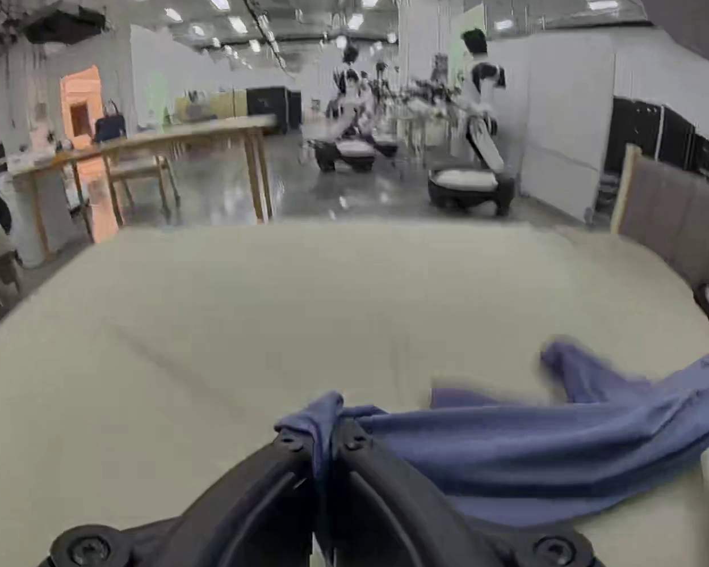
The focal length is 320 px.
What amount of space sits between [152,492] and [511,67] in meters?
4.000

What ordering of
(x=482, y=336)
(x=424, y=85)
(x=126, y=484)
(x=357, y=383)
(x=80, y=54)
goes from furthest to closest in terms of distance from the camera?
1. (x=80, y=54)
2. (x=424, y=85)
3. (x=482, y=336)
4. (x=357, y=383)
5. (x=126, y=484)

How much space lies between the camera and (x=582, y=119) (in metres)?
2.118

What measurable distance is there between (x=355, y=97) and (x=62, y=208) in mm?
3051

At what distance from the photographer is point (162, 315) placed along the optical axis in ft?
1.785

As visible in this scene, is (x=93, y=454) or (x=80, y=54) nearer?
(x=93, y=454)

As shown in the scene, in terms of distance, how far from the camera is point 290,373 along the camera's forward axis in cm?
44.8

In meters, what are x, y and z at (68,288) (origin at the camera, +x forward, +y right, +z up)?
(0.610, -0.730, -0.014)

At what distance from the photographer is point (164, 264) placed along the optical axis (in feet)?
2.376

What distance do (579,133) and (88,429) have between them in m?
3.360

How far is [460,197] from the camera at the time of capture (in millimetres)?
2367

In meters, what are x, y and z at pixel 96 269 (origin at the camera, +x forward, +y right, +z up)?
(0.696, -0.704, 0.037)

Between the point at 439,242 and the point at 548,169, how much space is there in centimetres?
259.2

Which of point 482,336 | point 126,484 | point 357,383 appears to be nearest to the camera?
point 126,484

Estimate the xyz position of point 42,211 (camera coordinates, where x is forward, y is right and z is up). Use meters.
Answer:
(1.488, -2.146, 0.504)

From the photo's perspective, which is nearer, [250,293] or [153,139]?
[250,293]

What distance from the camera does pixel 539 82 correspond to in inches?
95.26

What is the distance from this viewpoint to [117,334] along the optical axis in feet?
1.591

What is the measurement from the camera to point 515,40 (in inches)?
97.98

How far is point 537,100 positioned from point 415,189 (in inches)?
62.33

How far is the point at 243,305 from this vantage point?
58.9 centimetres

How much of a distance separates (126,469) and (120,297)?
442 mm

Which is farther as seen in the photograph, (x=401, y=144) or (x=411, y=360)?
(x=401, y=144)
